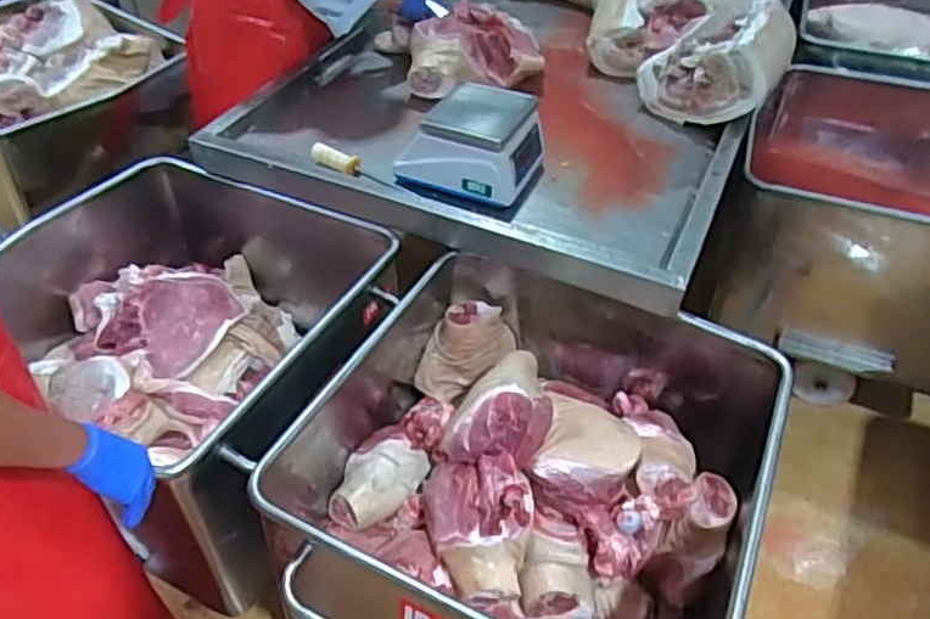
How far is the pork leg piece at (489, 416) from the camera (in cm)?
122.7
